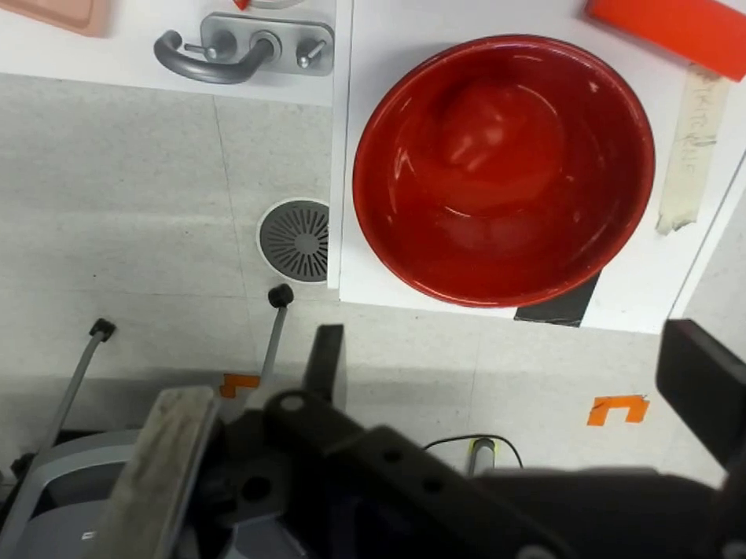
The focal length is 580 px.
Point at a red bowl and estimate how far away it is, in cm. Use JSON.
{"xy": [505, 167], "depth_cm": 33.6}
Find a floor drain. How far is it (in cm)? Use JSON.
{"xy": [292, 238], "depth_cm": 139.5}
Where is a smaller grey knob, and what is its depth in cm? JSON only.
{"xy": [309, 49], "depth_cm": 67.1}
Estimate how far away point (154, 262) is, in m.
1.478
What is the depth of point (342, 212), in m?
0.382
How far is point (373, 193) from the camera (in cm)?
31.9
